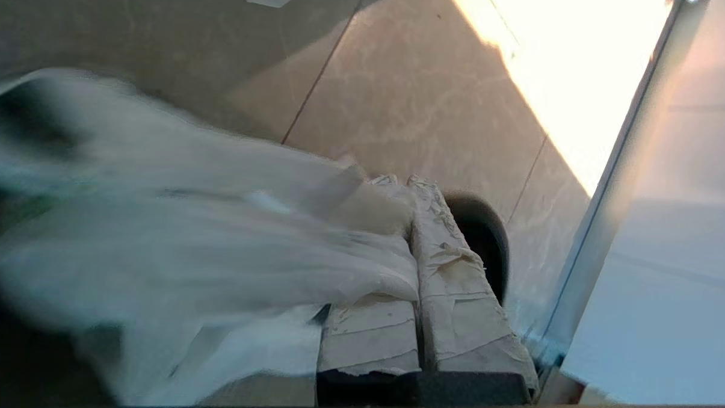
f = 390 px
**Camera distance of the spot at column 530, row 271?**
Close to 108.9 cm.

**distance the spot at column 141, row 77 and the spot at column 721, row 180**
Around 135.8 cm.

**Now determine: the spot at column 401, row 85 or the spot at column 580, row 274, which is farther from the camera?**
I'd go with the spot at column 580, row 274.

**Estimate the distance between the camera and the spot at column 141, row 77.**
About 46.8 cm from the camera.

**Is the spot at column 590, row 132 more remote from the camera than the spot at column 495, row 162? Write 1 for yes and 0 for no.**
1

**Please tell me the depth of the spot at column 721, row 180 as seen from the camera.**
Somewhere near 102.7 cm.

